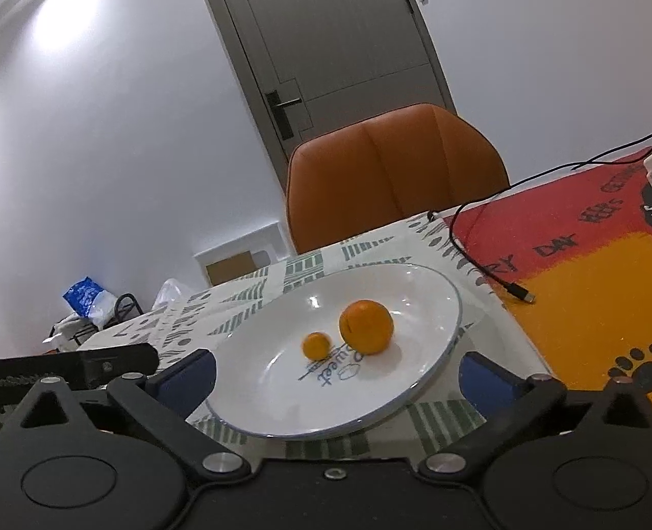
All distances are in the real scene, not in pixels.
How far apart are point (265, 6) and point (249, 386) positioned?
67.73 inches

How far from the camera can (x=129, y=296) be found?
6.170ft

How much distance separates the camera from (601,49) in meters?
0.543

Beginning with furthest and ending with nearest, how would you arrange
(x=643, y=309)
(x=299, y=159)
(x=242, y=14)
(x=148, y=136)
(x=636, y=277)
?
(x=148, y=136)
(x=242, y=14)
(x=299, y=159)
(x=636, y=277)
(x=643, y=309)

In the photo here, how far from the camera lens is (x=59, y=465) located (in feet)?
0.152

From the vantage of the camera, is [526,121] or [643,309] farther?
[526,121]

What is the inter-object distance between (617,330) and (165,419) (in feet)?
0.910

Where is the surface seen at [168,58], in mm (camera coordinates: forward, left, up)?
(1502, 751, 973)

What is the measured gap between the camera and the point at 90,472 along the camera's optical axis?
0.047 m

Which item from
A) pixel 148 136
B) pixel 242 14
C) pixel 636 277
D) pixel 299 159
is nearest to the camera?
pixel 636 277

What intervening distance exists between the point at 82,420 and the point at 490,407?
10.8 cm

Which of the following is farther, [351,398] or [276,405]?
[276,405]

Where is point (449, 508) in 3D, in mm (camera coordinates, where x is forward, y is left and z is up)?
(45, -18, -36)

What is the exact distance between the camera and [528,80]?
90.7 cm

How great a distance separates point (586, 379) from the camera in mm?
189

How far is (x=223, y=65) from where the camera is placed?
1529 millimetres

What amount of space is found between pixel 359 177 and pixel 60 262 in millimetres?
1928

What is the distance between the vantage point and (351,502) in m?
0.049

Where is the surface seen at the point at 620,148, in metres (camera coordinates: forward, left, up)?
(0.601, -0.624, 0.248)

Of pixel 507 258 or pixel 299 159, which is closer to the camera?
pixel 507 258

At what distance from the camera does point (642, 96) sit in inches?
19.38

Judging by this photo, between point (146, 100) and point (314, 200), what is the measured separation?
1340 mm

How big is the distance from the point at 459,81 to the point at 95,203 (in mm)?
1866
